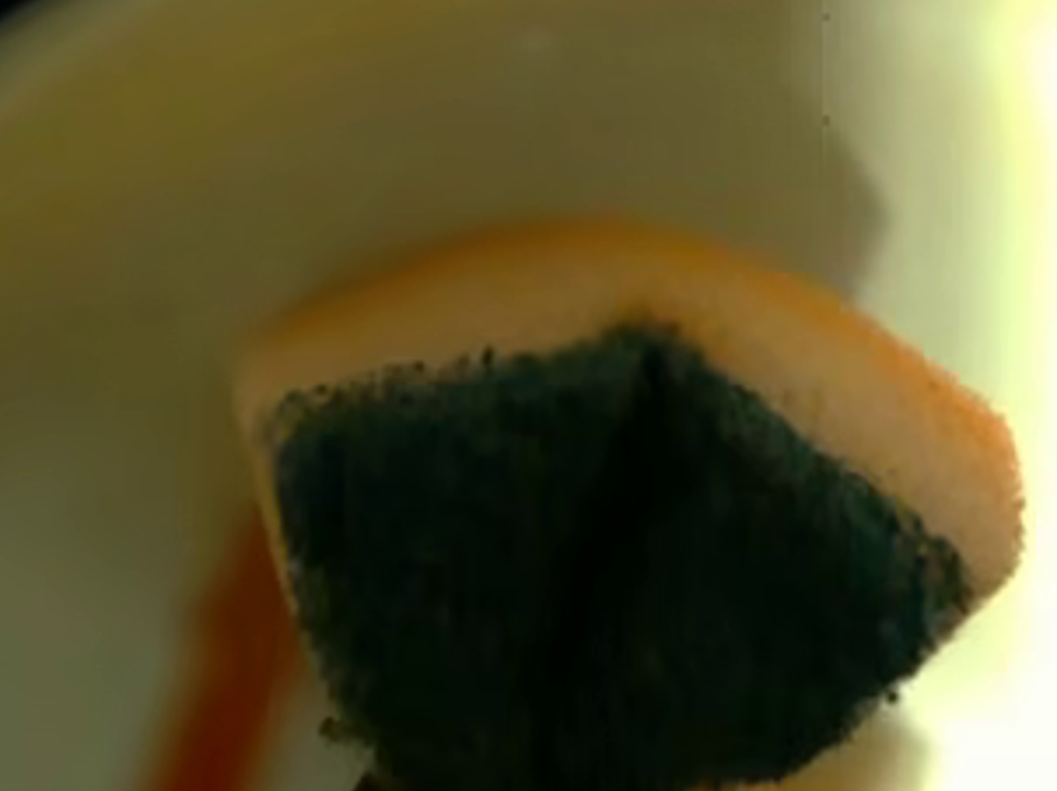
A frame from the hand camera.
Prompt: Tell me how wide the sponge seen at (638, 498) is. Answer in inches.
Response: 1.7

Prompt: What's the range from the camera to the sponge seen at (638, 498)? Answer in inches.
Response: 2.9

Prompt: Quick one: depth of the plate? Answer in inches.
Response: 3.7

